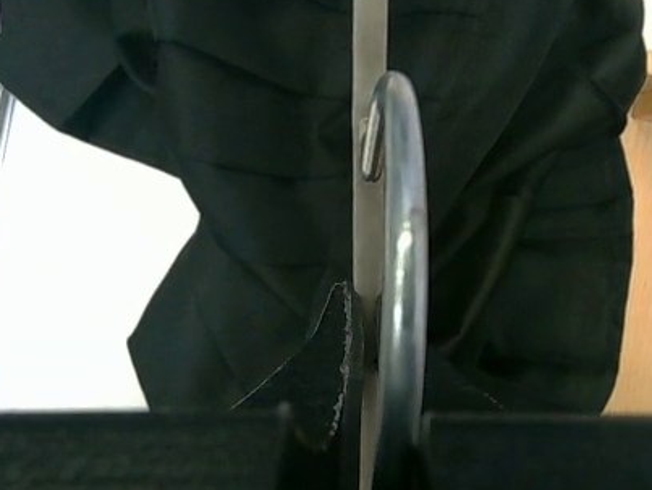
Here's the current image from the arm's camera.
<question>Give the depth of the skirt at (243, 115) relative to the camera. Answer in cm. A rough figure will do. Answer in a sentence.</question>
<answer>The skirt at (243, 115) is at a depth of 30 cm.</answer>
<question>For this image, determine the depth of the point at (647, 388). Answer in cm. A rough figure will do. Answer in a sentence.</question>
<answer>The distance from the camera to the point at (647, 388) is 41 cm.</answer>
<question>the camera and the point at (28, 188) less than 60 cm apart?</question>
<answer>Yes.</answer>
<question>If I'm looking through this camera, how far away is the point at (28, 123)? Answer in cm. A rough figure will do. Answer in a sentence.</question>
<answer>Relative to the camera, the point at (28, 123) sits at a depth of 34 cm.</answer>
<question>Tell me how far it is between the skirt at (243, 115) and the point at (39, 363). Answer in cm. A rough figure will do. Answer in a sentence.</question>
<answer>The distance from the skirt at (243, 115) to the point at (39, 363) is 18 cm.</answer>
<question>From where this photo was taken, how far away is the point at (275, 177)? Answer in cm. A rough figure will do. Answer in a sentence.</question>
<answer>Along the camera's viewing axis, the point at (275, 177) is 31 cm out.</answer>
<question>Please report the distance between the lens and the point at (83, 83). Answer in cm. A rough figure will do. Answer in a sentence.</question>
<answer>The range from the camera to the point at (83, 83) is 32 cm.</answer>
<question>The point at (28, 188) to the point at (275, 177), how far? Answer in cm. A rough figure will do. Answer in a sentence.</question>
<answer>The real-world distance between the point at (28, 188) and the point at (275, 177) is approximately 14 cm.</answer>
